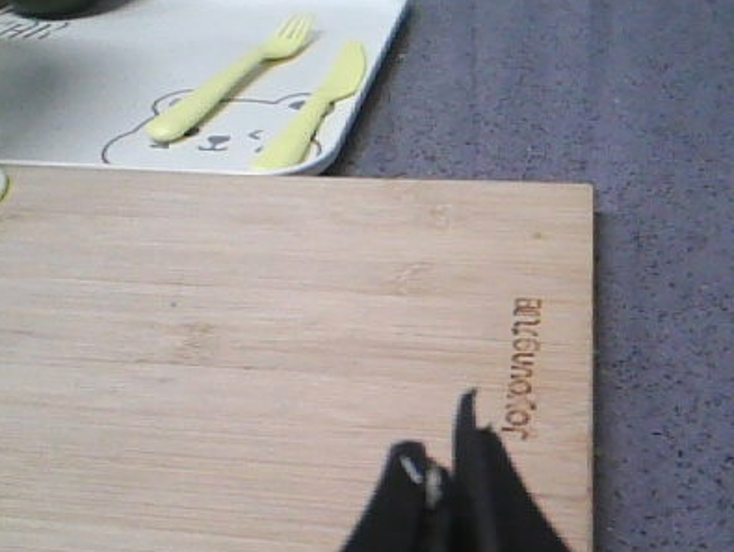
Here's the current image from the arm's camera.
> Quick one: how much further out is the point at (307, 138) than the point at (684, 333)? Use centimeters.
13 centimeters
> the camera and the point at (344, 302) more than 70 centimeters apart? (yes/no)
no
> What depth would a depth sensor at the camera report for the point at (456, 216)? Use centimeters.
39 centimeters
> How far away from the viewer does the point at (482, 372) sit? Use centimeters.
31 centimeters
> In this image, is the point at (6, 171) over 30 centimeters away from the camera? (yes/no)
yes
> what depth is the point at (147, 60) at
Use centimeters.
58 centimeters
